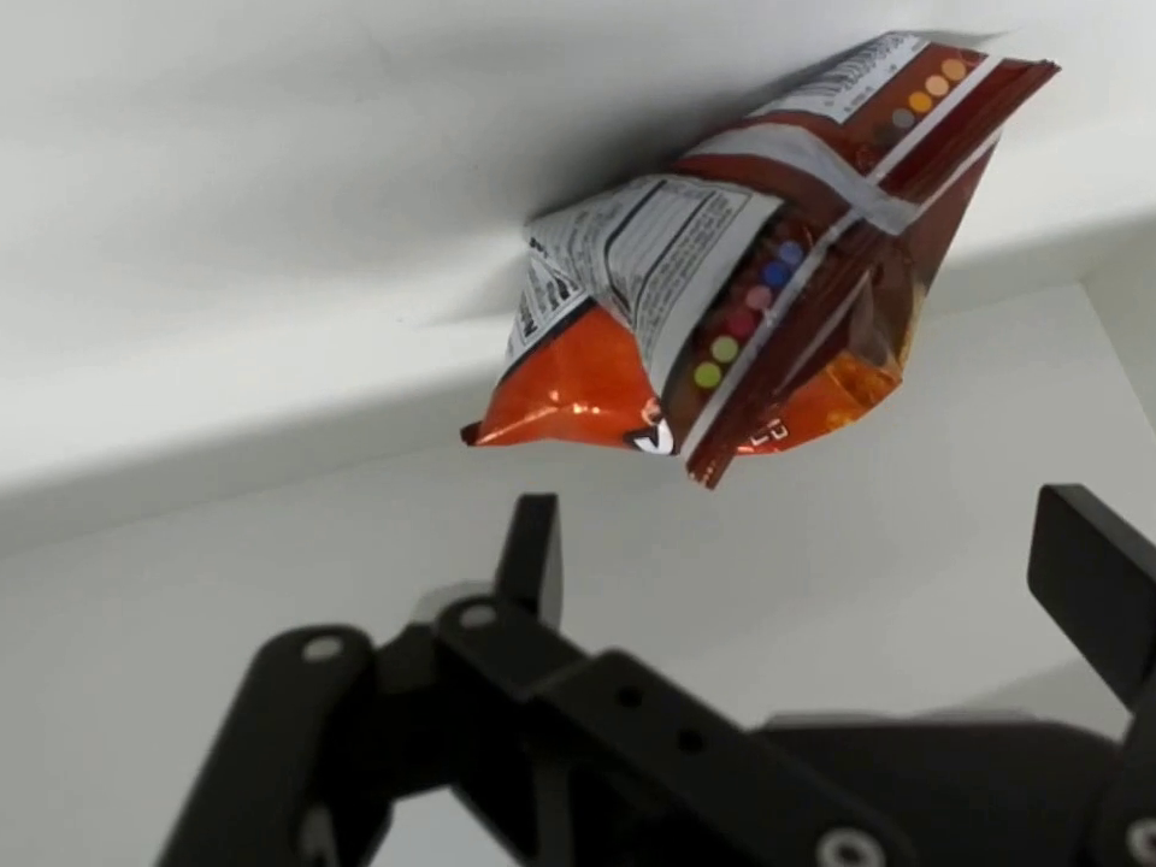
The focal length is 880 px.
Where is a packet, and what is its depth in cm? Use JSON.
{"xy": [750, 276], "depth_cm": 18.4}
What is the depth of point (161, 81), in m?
0.160
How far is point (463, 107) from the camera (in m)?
0.192
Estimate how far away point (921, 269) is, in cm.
20.5
